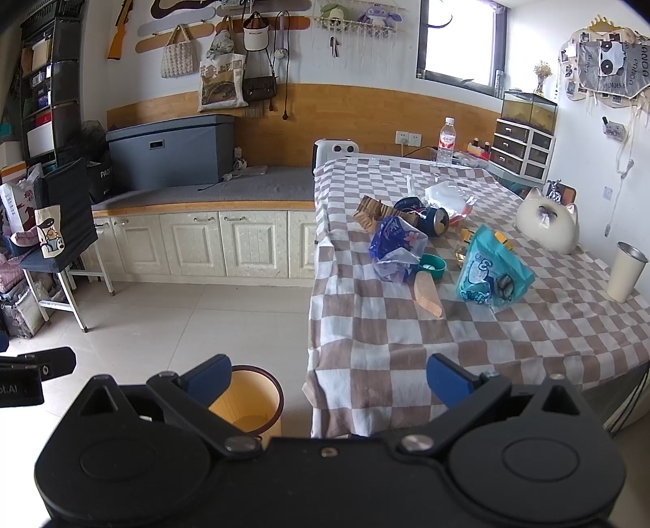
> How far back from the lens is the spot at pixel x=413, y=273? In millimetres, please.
415
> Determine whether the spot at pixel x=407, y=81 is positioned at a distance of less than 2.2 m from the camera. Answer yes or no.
Yes.
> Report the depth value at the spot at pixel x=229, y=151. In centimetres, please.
158.0
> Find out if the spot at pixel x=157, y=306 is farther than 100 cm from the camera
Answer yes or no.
Yes.
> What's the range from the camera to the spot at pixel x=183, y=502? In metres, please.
0.037
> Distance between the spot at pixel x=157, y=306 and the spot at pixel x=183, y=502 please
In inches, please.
65.6
